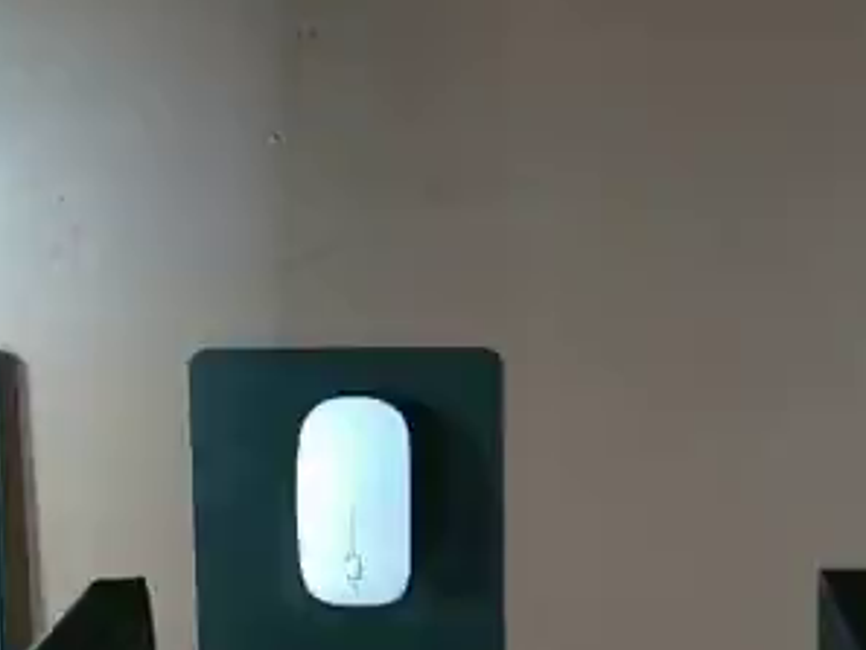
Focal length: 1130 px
physical length of the mouse (cm) ... 10.7
the mouse width (cm) ... 5.8
